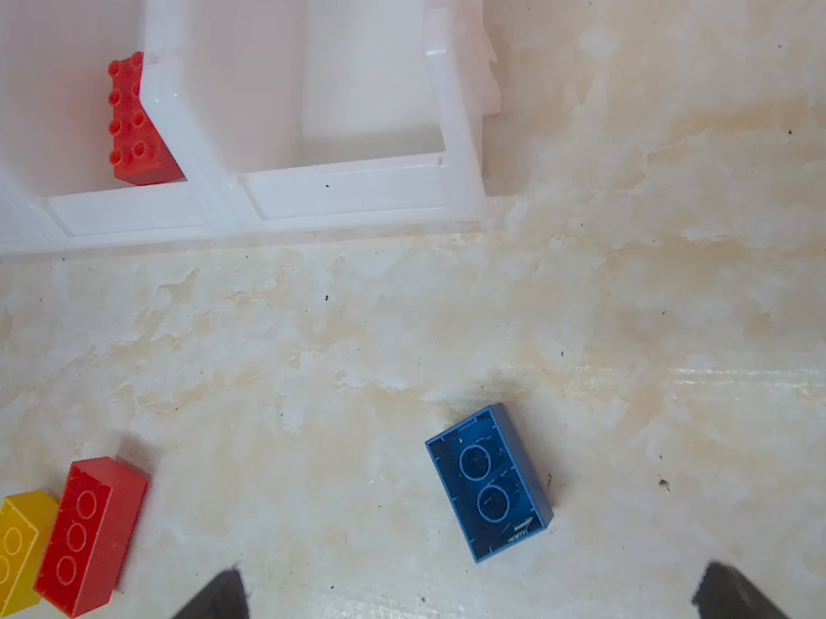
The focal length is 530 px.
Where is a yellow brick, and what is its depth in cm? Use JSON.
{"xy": [3, 575], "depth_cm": 28.3}
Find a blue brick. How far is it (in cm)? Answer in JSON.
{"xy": [479, 456], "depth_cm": 21.6}
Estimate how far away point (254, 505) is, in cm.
26.6
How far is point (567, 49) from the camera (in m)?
0.24
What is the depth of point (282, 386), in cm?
26.9
